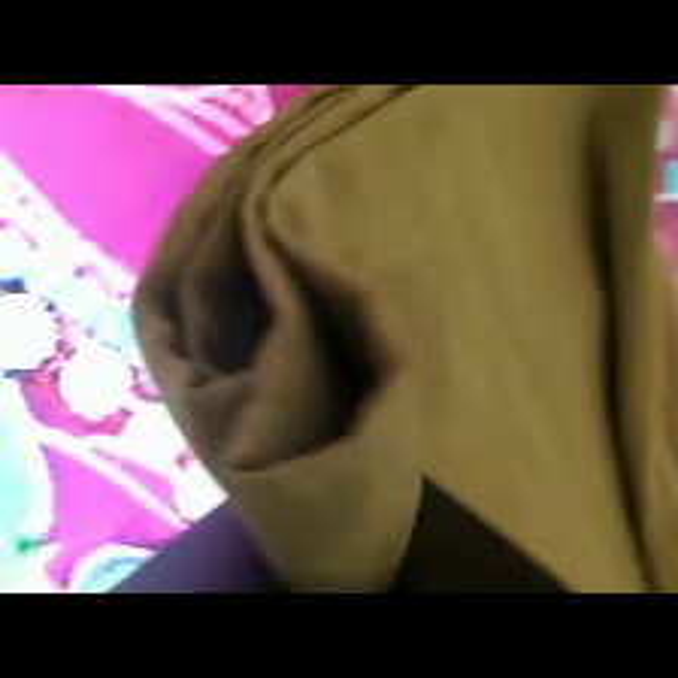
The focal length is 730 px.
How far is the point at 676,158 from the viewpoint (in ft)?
1.052
